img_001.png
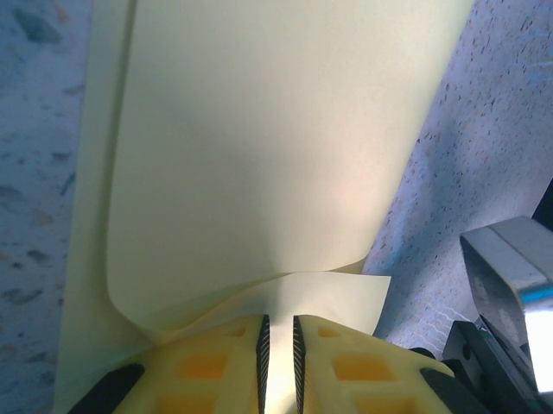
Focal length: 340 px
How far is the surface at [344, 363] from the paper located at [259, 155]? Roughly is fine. 5 centimeters
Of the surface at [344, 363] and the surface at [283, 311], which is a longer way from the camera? the surface at [283, 311]
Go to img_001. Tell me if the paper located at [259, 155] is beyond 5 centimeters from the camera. yes
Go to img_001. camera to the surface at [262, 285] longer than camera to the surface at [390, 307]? no
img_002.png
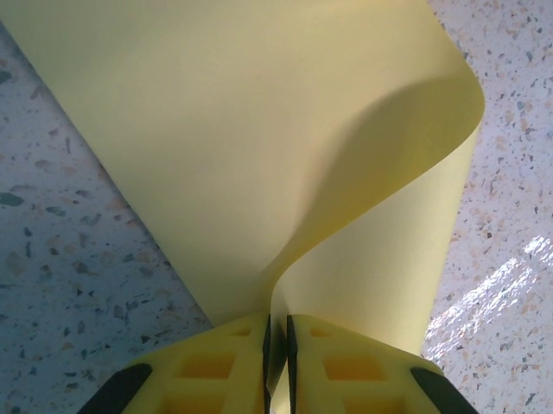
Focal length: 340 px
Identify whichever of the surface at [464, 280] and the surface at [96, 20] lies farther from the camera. the surface at [464, 280]
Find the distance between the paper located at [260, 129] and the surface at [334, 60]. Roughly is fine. 3 centimeters
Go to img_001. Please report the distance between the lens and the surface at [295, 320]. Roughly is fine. 9 centimeters
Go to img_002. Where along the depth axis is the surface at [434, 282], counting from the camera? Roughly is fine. 11 centimeters
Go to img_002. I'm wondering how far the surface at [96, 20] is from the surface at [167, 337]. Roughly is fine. 8 centimeters
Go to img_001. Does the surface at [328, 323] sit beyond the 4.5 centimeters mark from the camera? yes
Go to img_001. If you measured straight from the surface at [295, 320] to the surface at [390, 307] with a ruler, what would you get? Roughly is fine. 11 centimeters
